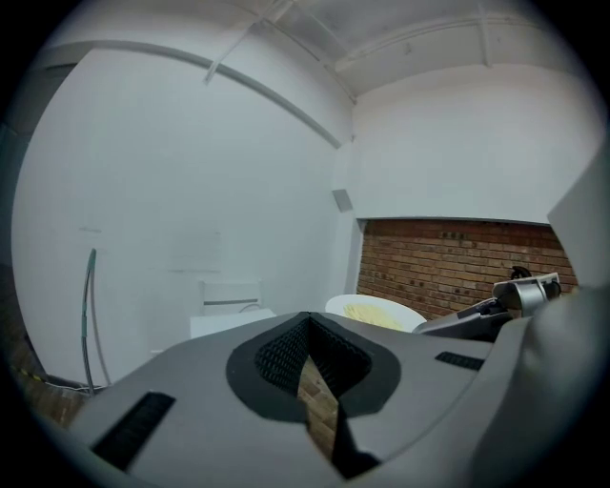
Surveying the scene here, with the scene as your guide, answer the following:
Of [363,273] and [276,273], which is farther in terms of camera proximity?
[363,273]

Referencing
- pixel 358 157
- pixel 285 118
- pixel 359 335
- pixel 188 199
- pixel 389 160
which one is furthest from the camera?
pixel 358 157

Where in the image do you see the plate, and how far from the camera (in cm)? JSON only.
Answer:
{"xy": [373, 312], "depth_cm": 17.6}

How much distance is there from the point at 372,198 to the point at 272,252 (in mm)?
954

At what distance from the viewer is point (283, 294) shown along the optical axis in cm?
96.4

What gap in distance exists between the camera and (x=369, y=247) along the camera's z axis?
52.17 inches

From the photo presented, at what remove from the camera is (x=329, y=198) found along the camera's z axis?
1213mm

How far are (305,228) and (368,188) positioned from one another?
70.3 centimetres

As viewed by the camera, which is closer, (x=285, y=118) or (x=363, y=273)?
(x=285, y=118)

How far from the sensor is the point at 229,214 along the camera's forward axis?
0.697 metres

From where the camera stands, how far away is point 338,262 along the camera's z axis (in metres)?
1.267

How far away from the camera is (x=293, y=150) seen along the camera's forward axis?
92.1 cm

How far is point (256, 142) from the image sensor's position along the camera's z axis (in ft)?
2.444

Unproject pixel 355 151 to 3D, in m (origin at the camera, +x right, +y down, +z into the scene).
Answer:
(0.470, -0.887, 1.217)

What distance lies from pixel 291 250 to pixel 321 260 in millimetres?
339

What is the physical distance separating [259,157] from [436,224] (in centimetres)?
136.3

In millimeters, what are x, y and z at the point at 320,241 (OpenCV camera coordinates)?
(118, -7, 1176)

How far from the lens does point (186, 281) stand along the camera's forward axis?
0.569m
